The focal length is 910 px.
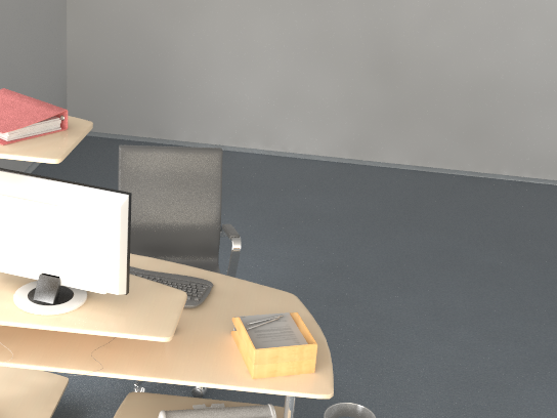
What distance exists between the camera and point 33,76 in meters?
6.64

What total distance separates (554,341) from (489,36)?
2955 millimetres

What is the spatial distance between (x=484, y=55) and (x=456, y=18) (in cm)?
38

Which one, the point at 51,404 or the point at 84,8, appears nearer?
the point at 51,404

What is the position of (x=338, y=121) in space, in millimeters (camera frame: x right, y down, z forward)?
(493, -720, 7437)

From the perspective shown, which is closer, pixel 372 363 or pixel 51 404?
pixel 51 404

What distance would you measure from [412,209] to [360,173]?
771mm

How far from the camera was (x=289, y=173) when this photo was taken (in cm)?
718

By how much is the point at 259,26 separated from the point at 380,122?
4.10 feet

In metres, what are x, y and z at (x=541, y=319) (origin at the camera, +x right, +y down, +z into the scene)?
(1.53, 0.64, 5.25)

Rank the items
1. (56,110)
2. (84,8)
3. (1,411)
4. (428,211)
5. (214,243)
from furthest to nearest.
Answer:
1. (84,8)
2. (428,211)
3. (214,243)
4. (1,411)
5. (56,110)

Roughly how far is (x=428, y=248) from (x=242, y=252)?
4.16 feet

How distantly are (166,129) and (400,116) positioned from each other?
194cm

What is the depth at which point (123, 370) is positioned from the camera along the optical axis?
3.11 meters

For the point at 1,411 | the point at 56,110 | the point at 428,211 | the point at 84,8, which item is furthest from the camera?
the point at 84,8

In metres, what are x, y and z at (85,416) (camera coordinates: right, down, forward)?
(-0.85, 0.92, 4.07)

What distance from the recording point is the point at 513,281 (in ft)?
18.7

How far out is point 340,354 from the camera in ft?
15.5

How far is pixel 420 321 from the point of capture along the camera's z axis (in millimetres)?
5110

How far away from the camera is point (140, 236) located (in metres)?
4.32

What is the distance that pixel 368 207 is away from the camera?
665cm

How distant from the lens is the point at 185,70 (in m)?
7.38

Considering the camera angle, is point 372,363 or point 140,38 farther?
point 140,38
